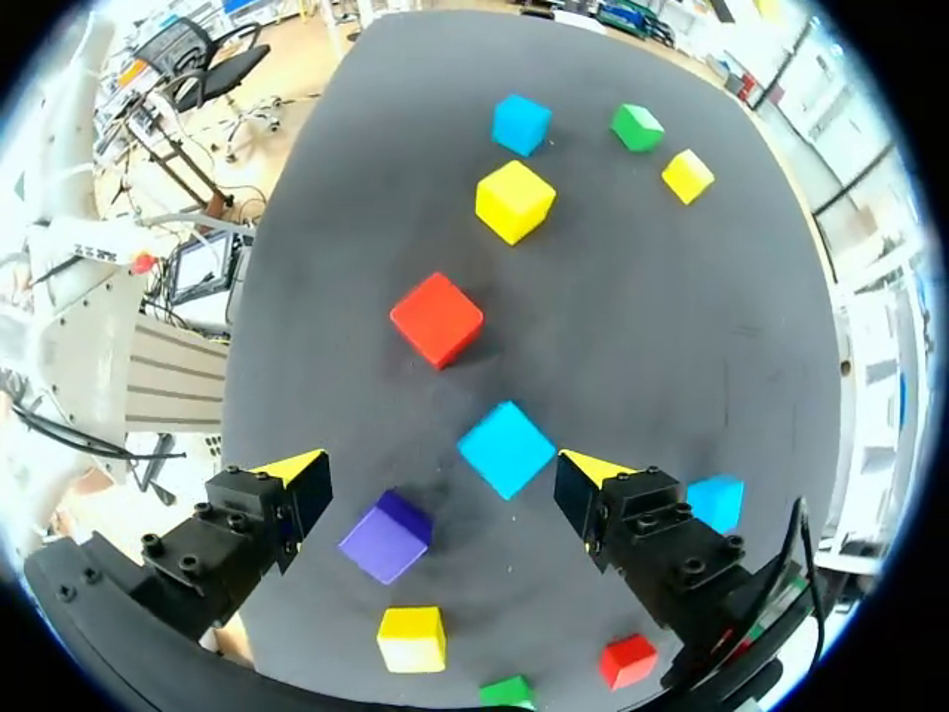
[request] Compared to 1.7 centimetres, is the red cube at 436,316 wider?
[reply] yes
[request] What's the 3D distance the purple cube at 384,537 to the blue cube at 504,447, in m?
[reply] 0.064
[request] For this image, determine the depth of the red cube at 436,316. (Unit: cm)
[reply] 13.2
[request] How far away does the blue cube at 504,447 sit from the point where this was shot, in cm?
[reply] 12.1
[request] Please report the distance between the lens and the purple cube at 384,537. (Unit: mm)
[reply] 112
